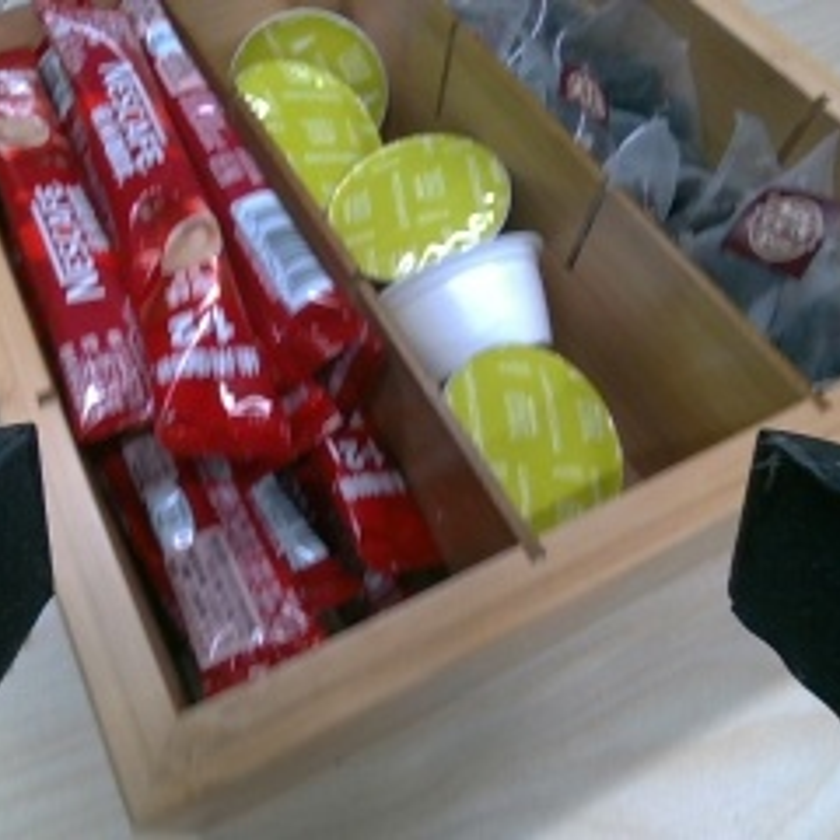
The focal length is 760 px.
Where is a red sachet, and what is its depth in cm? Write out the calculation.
Position in the image: (68, 264)
Endpoints: (17, 254), (99, 225)
Span in pixels = √((99 − 17)² + (254 − 225)²) = 87 px
True span ≈ 2.0 cm
Depth = focal length × true span ÷ span in pixels = 760 × 2.0 ÷ 87 = 17.5 cm
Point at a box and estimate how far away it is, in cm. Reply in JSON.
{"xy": [691, 376], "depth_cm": 18.1}
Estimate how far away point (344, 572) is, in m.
0.174
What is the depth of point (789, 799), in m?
0.182
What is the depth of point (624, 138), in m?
0.220
